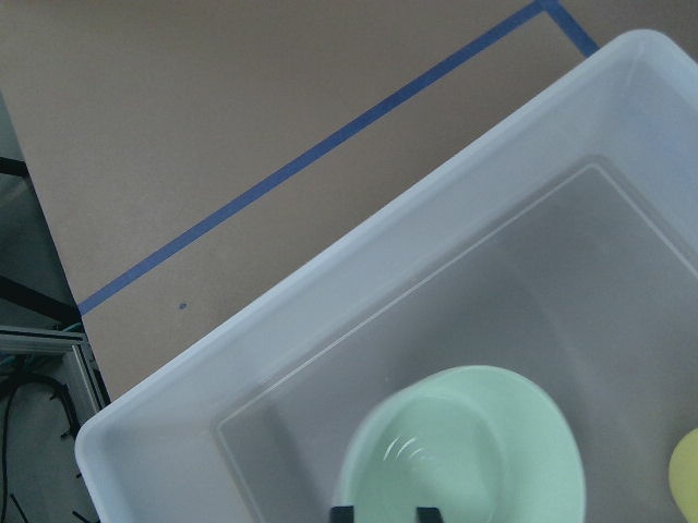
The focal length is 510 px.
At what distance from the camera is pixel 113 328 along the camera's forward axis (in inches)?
14.78

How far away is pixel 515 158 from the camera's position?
0.252 metres

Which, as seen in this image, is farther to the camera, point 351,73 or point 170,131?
point 170,131

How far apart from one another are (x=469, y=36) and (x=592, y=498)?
11.58 inches

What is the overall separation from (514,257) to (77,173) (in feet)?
1.136

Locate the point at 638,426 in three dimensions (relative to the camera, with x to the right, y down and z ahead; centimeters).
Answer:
(15.4, 8.7, 27.0)

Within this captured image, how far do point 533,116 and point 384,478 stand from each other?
0.644 feet

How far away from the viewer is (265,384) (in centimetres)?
32.9

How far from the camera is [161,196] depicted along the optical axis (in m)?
0.387

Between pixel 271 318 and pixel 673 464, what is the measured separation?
21.7 centimetres

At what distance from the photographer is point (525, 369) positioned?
0.955ft

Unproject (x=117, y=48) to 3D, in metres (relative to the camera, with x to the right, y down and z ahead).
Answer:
(-0.197, -0.184, 0.430)

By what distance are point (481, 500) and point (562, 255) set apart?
145mm

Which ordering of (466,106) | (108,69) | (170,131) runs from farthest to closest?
(108,69) > (170,131) > (466,106)

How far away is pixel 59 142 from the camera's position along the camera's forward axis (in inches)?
16.80

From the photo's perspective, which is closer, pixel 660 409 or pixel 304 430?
pixel 660 409

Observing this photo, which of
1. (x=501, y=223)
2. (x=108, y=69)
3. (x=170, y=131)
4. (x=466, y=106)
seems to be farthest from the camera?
(x=108, y=69)

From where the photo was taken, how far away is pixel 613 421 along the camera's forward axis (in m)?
0.274

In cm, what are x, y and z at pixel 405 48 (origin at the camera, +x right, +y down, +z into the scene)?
(3.9, -15.2, 35.6)

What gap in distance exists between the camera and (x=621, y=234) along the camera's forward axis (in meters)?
0.292

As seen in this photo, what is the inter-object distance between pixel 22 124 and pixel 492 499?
472 mm

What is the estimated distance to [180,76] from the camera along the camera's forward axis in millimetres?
405

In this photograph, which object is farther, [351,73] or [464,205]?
[351,73]
